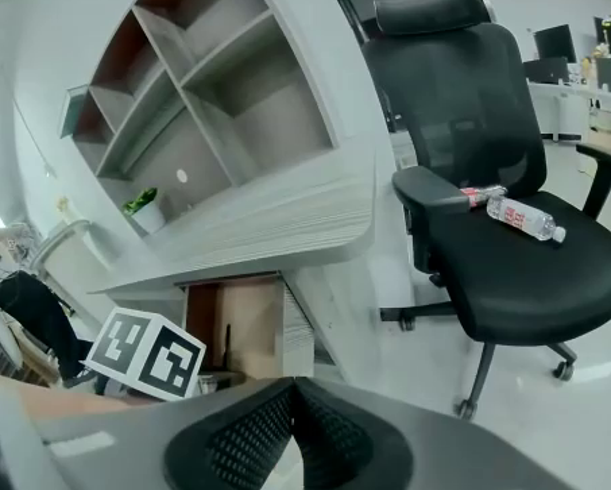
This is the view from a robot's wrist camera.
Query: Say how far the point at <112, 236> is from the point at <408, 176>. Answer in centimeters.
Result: About 167.0cm apart.
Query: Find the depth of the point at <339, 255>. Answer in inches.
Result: Roughly 3.9in.
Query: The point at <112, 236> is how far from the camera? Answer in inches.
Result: Around 42.9in.
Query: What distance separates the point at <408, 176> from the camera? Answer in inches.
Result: The camera is 14.9in from the point at <408, 176>.
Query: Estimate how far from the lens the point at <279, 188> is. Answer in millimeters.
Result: Depth: 264mm.
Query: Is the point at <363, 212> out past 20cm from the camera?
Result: Nope.
